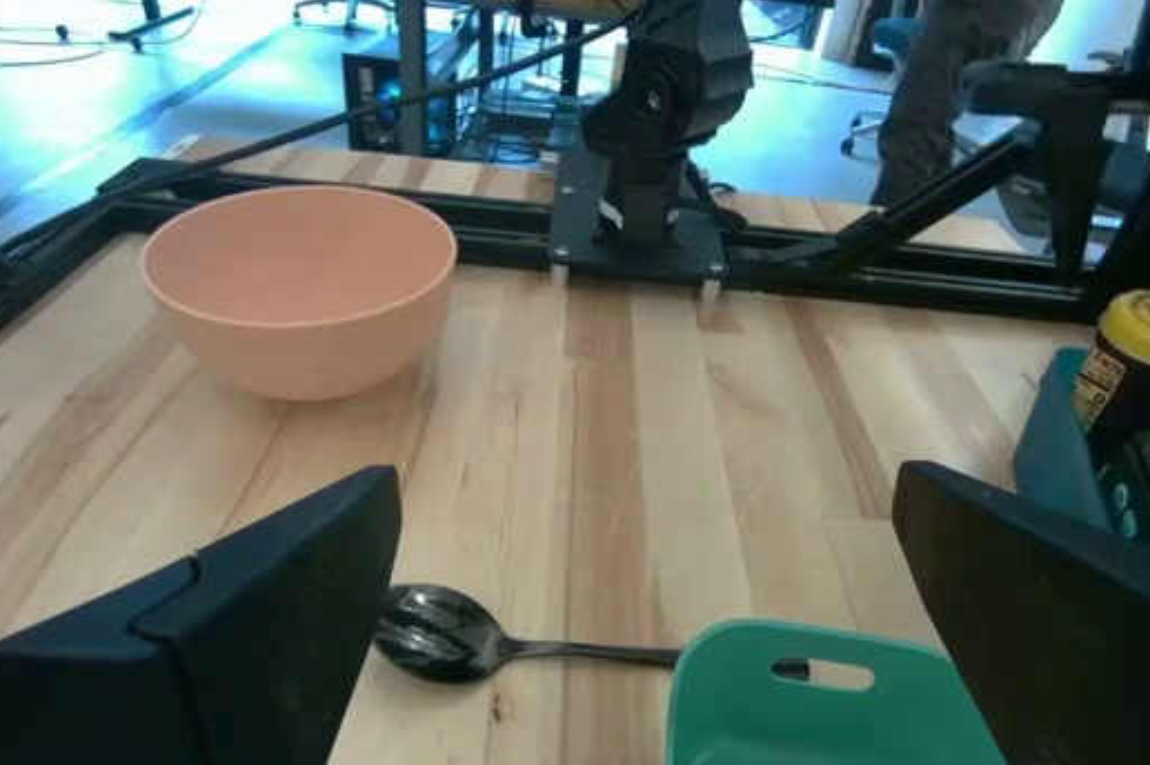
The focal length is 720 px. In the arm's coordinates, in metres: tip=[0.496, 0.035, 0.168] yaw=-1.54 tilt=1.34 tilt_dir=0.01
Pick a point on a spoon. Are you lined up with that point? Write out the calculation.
Spoon: pixel (443, 641)
Spot straight below the gripper: below the image
Offset right in the image ≈ -0.052 m
Offset up in the image ≈ 0.083 m
Image right, in the arm's axes = (cos(yaw), sin(yaw)) = (cos(-1.54), sin(-1.54)) = (0.031, -1.000)
Image up, in the arm's axes = (-sin(yaw), cos(yaw)) = (1.000, 0.031)
Move = offset right · image right + offset up · image up = -0.052 · (0.031, -1.000) + 0.083 · (1.000, 0.031) = (0.081, 0.055) m
Goal = tip + move = (0.496, 0.035) + (0.081, 0.055) = (0.577, 0.090) m
Distance to move = √(0.081² + 0.055²) = 0.098 m
Lined up (within 0.02 m)? 0.098 ≥ 0.02, so no
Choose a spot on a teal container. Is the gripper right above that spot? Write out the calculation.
Teal container: pixel (759, 719)
Spot straight below the gripper: below the image
Offset right in the image ≈ 0.058 m
Offset up in the image ≈ 0.057 m
Image right, in the arm's axes = (cos(yaw), sin(yaw)) = (cos(-1.54), sin(-1.54)) = (0.031, -1.000)
Image up, in the arm's axes = (-sin(yaw), cos(yaw)) = (1.000, 0.031)
Move = offset right · image right + offset up · image up = 0.058 · (0.031, -1.000) + 0.057 · (1.000, 0.031) = (0.059, -0.056) m
Goal = tip + move = (0.496, 0.035) + (0.059, -0.056) = (0.555, -0.021) m
Distance to move = √(0.059² + (-0.056)²) = 0.081 m
Lined up (within 0.02 m)? 0.081 ≥ 0.02, so no
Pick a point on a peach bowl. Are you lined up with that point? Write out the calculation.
Peach bowl: pixel (294, 274)
Spot straight below the gripper: below the image
Offset right in the image ≈ -0.175 m
Offset up in the image ≈ 0.299 m
Image right, in the arm's axes = (cos(yaw), sin(yaw)) = (cos(-1.54), sin(-1.54)) = (0.031, -1.000)
Image up, in the arm's axes = (-sin(yaw), cos(yaw)) = (1.000, 0.031)
Move = offset right · image right + offset up · image up = -0.175 · (0.031, -1.000) + 0.299 · (1.000, 0.031) = (0.294, 0.184) m
Goal = tip + move = (0.496, 0.035) + (0.294, 0.184) = (0.790, 0.219) m
Distance to move = √(0.294² + 0.184²) = 0.347 m
Lined up (within 0.02 m)? 0.347 ≥ 0.02, so no
